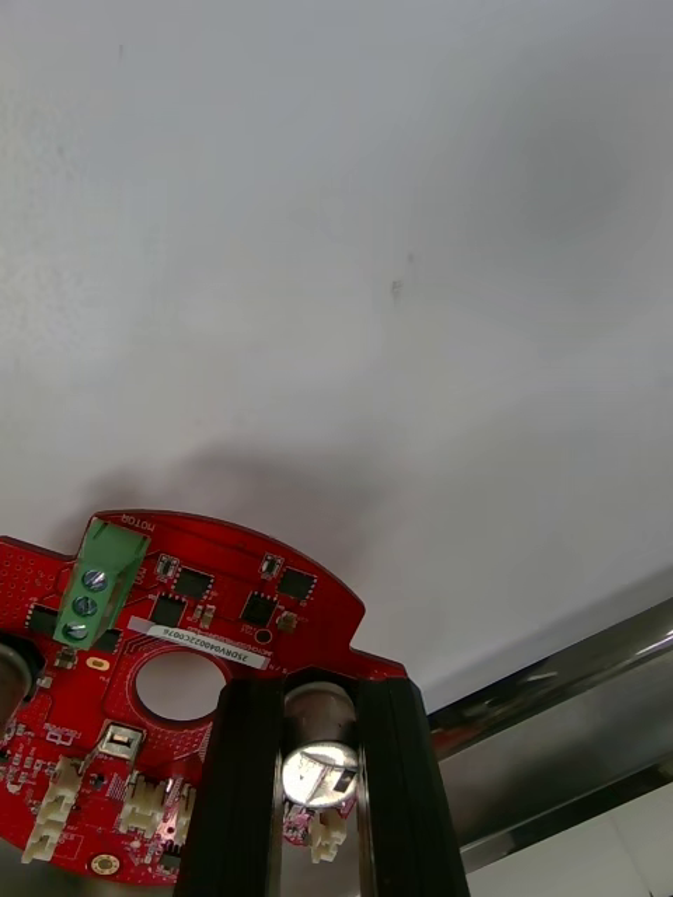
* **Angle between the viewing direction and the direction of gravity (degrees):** 24 degrees
